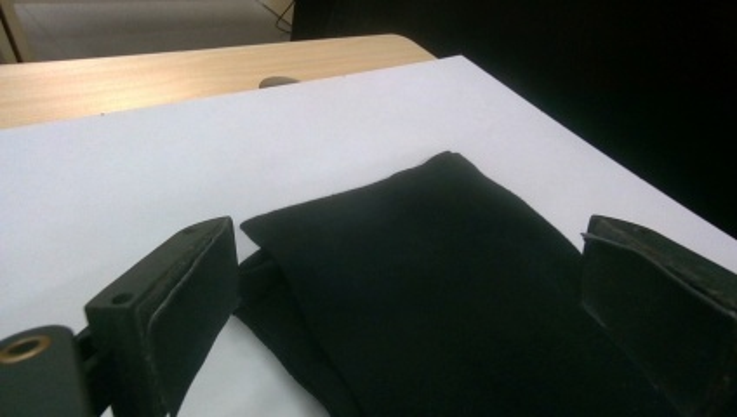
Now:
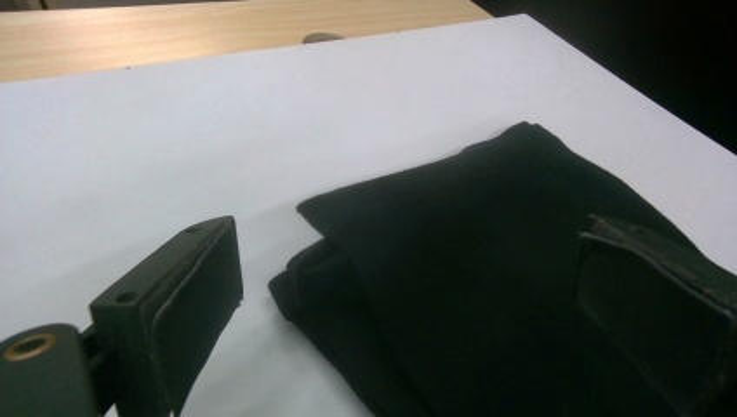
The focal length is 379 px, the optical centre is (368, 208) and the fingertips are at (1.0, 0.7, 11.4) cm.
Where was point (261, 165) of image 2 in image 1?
[215, 194]
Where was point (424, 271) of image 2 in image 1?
[345, 273]
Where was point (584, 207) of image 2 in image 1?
[488, 220]
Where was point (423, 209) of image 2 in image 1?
[345, 225]
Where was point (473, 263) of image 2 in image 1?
[386, 266]
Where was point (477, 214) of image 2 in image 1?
[392, 228]
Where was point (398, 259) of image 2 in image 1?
[323, 264]
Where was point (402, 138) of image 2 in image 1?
[339, 167]
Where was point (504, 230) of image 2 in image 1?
[415, 240]
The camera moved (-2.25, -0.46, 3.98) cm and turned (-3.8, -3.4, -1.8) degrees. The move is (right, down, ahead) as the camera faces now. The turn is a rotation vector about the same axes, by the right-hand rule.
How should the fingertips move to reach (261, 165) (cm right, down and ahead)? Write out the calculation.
Match in image 1: (215, 194)
Lens distortion: small
Corrected for the turn = (215, 194) rotated by (3.8, 3.4, 1.8) degrees = (241, 165)
Shift in x = 241 - 261 = -20 px
Pixels from centre = 241 - 368 = -127 px
Depth = (focal length * move right - pixels from centre * move ahead) / shift = (379 * (-2.25) - (-127) * 3.98) / (-20) = (-852.75 - (-505.46)) / (-20) = -347.29 / (-20) = 17.4 cm
Right of the camera = (x - centre x) * depth / focal length = (261 - 368) * 17.4 / 379 = -4.9 cm
Down from the camera = (y - centre y) * depth / focal length = (165 - 208) * 17.4 / 379 = -2.0 cm
Offset = (right, down, depth) - fingertips = (-4.9, -2.0, 17.4) - (1.0, 0.7, 11.4) = (-5.9, -2.7, 6.0) cm
Is that point where the fingertips would close? no
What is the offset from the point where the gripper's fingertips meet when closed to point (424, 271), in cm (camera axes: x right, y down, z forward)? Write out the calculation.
Match in image 1: (345, 273)
Lens distortion: small
Corrected for the turn = (345, 273) rotated by (3.8, 3.4, 1.8) degrees = (366, 247)
Shift in x = 366 - 424 = -58 px
Pixels from centre = 366 - 368 = -2 px
Depth = (focal length * move right - pixels from centre * move ahead) / shift = (379 * (-2.25) - (-2) * 3.98) / (-58) = (-852.75 - (-7.96)) / (-58) = -844.79 / (-58) = 14.6 cm
Right of the camera = (x - centre x) * depth / focal length = (424 - 368) * 14.6 / 379 = 2.2 cm
Down from the camera = (y - centre y) * depth / focal length = (271 - 208) * 14.6 / 379 = 2.4 cm
Offset = (right, down, depth) - fingertips = (2.2, 2.4, 14.6) - (1.0, 0.7, 11.4) = (1.2, 1.7, 3.2) cm
Is that point where the fingertips would close? no
